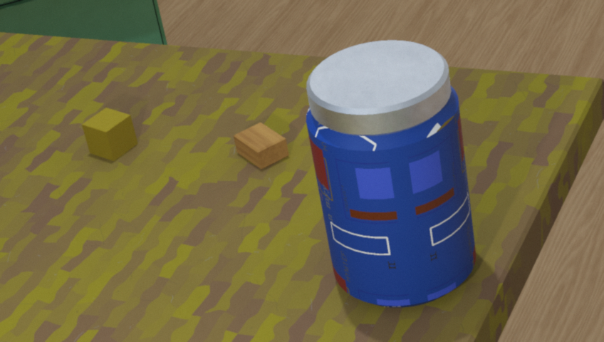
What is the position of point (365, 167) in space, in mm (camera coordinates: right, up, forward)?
(30, 2, 668)

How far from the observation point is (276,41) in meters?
2.909

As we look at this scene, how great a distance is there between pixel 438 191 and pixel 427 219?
15mm

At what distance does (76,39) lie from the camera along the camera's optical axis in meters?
1.036

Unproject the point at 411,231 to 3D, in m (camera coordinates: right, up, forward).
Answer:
(0.053, -0.029, 0.688)

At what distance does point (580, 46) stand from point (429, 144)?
209.4 cm

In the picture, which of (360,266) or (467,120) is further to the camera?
(467,120)

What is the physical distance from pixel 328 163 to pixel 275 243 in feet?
0.378

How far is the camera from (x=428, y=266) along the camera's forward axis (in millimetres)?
701

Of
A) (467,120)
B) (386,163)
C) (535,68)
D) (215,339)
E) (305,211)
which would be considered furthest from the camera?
(535,68)

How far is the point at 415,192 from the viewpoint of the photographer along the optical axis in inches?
26.63

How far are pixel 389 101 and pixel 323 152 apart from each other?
0.045 m

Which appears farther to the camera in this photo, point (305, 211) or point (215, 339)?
point (305, 211)

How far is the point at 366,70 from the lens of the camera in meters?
0.686

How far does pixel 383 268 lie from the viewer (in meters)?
0.700

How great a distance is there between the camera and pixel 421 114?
0.661 m

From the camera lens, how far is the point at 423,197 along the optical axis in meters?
0.679
